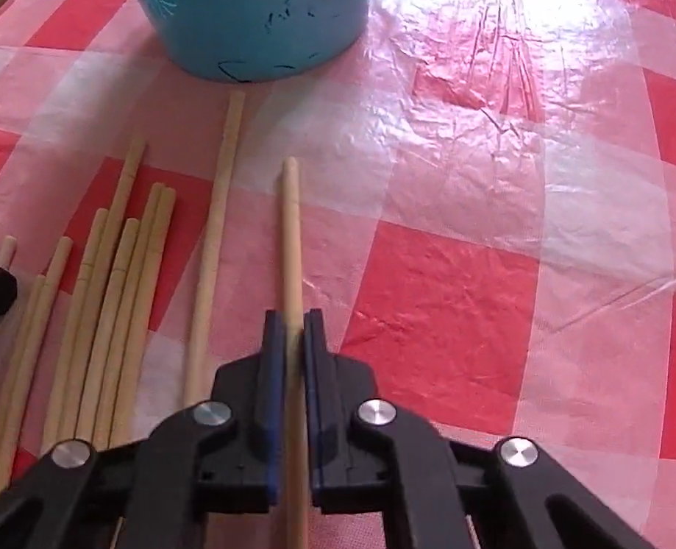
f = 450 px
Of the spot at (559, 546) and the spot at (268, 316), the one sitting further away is the spot at (268, 316).
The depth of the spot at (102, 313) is 13 centimetres.
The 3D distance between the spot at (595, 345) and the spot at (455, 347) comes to 5 centimetres.
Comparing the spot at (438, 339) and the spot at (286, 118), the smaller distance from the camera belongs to the spot at (438, 339).
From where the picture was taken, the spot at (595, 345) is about 12 centimetres away.
